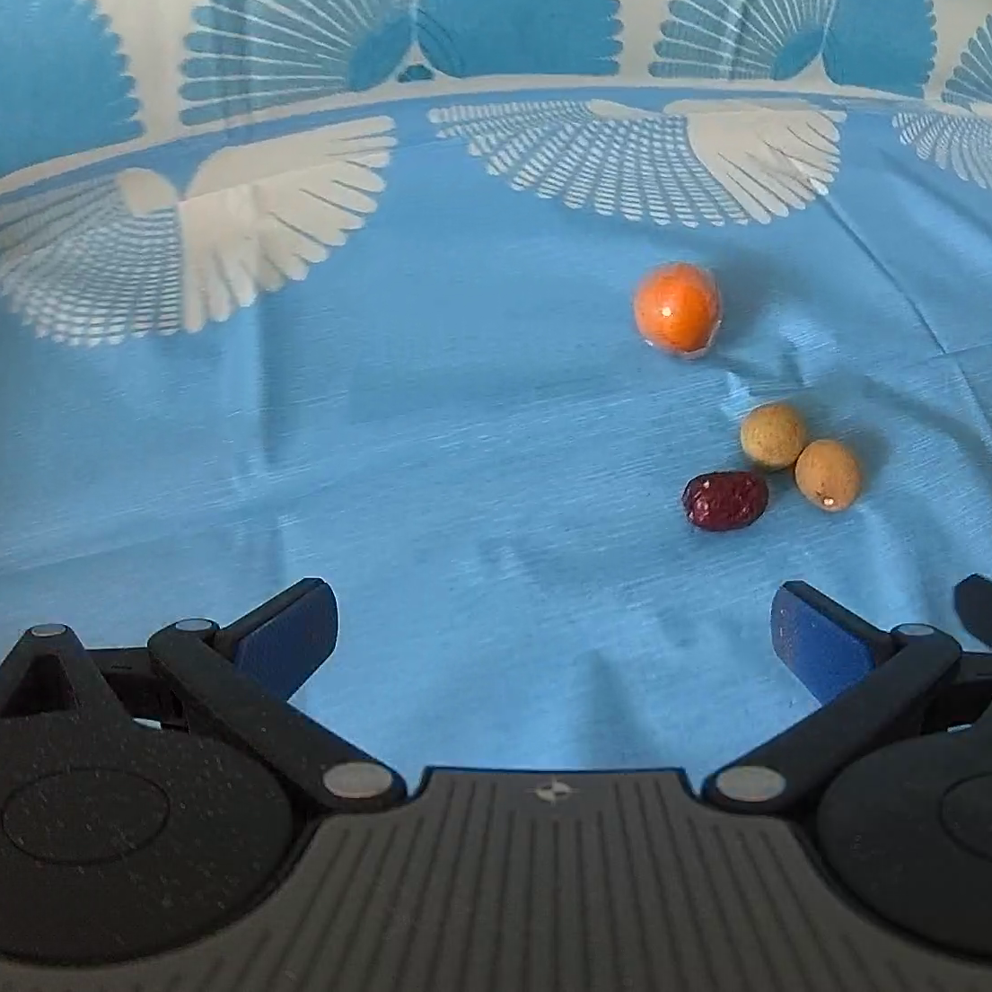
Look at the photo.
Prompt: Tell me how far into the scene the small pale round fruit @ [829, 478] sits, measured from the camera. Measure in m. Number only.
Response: 0.236

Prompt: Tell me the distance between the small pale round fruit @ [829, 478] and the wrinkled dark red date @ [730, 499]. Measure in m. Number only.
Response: 0.041

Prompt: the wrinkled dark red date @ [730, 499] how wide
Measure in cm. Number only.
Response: 2.1

